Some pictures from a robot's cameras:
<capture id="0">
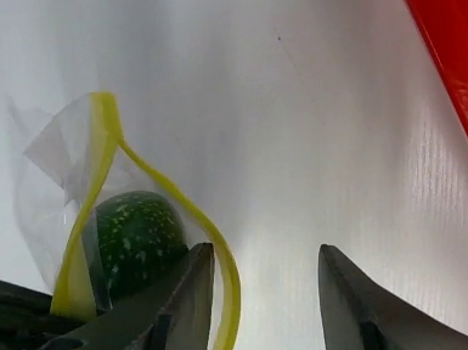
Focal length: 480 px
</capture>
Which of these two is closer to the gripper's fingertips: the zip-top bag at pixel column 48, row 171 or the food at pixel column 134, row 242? the food
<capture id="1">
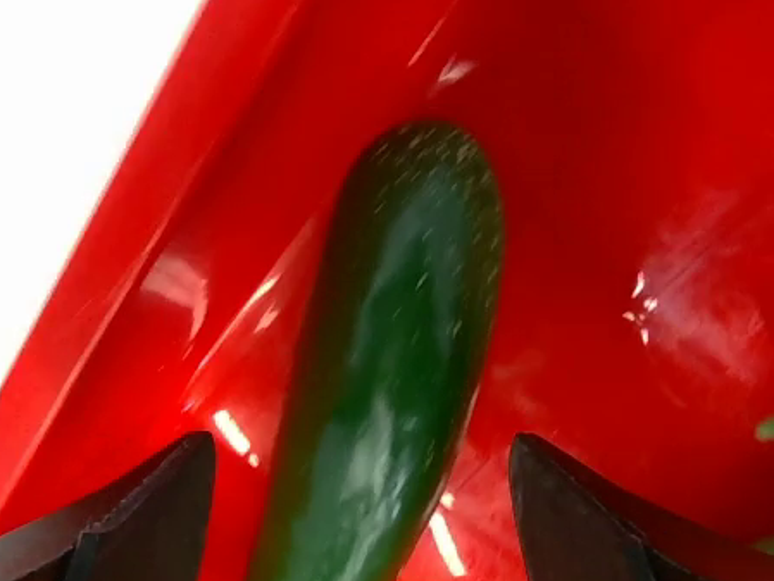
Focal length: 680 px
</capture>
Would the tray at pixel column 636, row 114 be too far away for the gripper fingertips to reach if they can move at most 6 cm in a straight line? yes
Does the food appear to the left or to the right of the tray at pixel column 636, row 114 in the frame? left
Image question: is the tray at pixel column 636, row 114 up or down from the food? up
